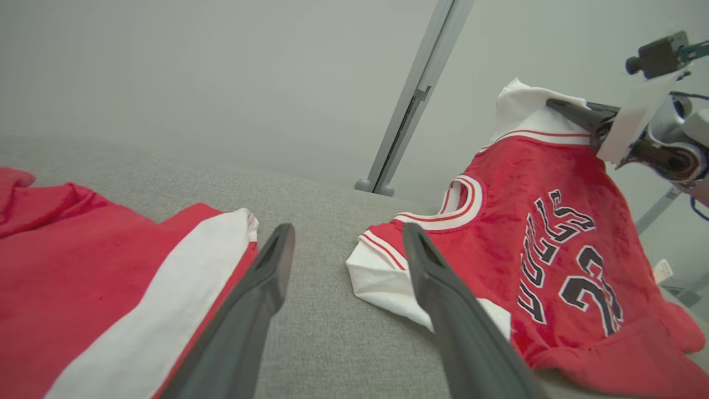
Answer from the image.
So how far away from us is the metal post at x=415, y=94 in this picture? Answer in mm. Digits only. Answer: 622
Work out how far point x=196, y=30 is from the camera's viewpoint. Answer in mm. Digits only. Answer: 484
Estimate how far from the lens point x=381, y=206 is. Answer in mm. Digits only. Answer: 364
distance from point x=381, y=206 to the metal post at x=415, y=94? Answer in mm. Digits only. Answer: 381
